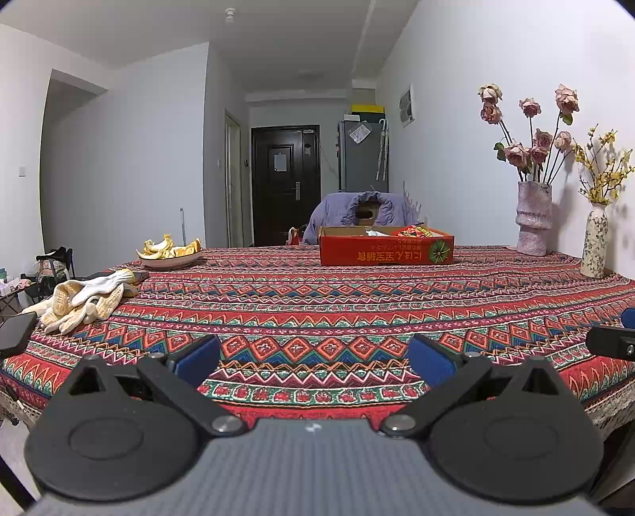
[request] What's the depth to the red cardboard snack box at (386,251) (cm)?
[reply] Maybe 67.3 centimeters.
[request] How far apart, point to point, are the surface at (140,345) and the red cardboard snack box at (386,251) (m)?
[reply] Close to 0.541 meters.
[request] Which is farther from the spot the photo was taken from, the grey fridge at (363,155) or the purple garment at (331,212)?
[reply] The grey fridge is deeper.
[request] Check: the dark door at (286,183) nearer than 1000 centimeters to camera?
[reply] yep
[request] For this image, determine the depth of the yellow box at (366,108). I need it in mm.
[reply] Close to 3189 millimeters.
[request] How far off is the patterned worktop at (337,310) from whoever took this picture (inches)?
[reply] I'd estimate 16.7 inches.
